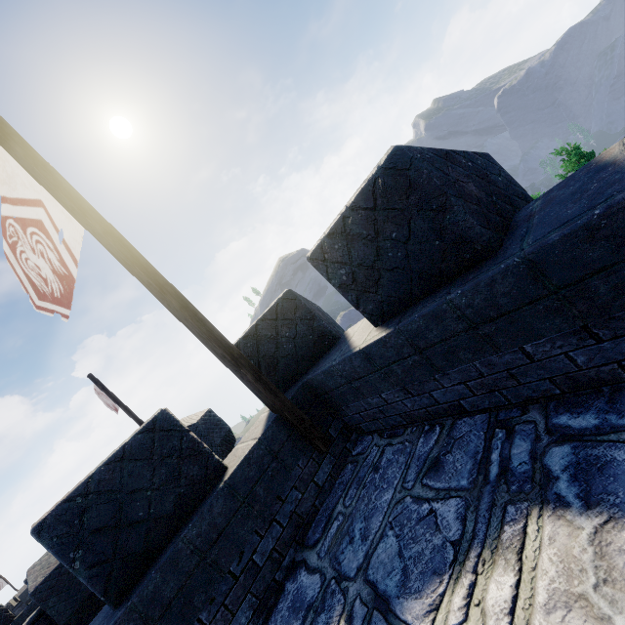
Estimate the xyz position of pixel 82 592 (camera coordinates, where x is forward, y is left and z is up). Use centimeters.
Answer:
(868, 639, -777)

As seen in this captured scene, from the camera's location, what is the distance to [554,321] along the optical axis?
1.83 m

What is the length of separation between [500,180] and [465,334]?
4.57ft

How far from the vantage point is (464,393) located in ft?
8.43

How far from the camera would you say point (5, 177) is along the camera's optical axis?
3.91 meters

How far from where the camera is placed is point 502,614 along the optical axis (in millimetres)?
1474

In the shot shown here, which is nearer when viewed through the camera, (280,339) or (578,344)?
(578,344)

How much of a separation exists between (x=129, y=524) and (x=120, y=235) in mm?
2962

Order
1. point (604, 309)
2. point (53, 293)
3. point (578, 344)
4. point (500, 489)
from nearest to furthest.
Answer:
point (604, 309), point (578, 344), point (500, 489), point (53, 293)

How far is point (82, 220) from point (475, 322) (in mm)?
4092

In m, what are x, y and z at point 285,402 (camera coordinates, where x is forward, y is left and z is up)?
(3.65, 0.31, -1.06)

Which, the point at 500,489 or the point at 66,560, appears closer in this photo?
the point at 500,489

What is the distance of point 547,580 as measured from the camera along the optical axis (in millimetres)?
1441

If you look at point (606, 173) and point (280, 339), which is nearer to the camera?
point (606, 173)

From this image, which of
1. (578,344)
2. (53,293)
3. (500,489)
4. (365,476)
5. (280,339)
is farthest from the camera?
(53,293)

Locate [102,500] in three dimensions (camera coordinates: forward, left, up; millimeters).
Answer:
(2846, 1916, -1712)

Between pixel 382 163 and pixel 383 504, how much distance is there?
107 inches

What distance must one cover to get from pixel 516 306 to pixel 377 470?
6.98 ft

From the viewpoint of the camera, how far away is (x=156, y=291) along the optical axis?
354cm

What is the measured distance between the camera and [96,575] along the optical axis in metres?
2.63

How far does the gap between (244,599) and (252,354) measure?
2496 millimetres

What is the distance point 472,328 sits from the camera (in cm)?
217

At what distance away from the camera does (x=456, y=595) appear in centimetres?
169
